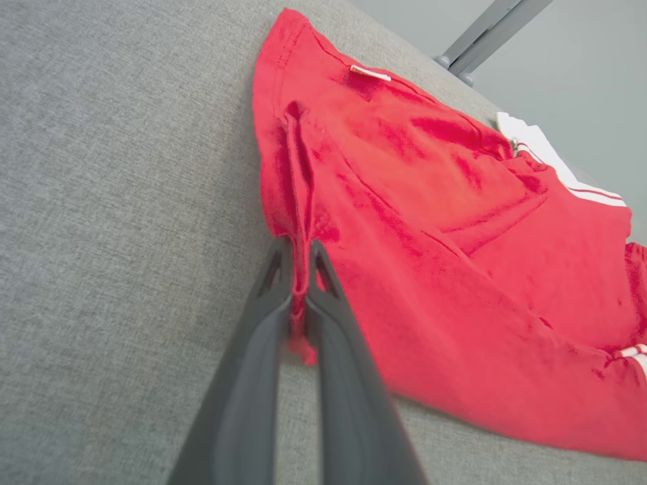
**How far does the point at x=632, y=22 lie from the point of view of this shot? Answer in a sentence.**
From the viewpoint of this photo, the point at x=632, y=22 is 580 mm away.

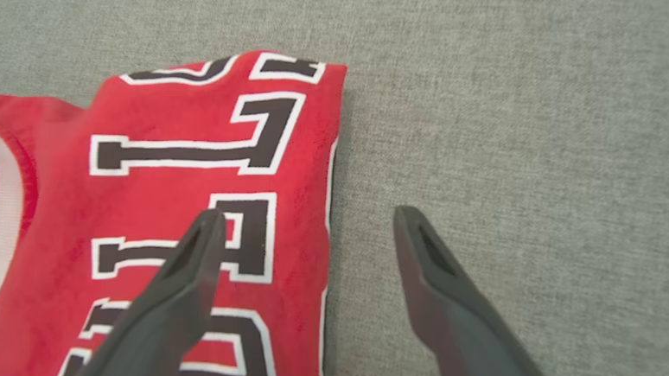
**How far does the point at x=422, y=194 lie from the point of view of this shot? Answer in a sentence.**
From the viewpoint of this photo, the point at x=422, y=194 is 147 mm away.

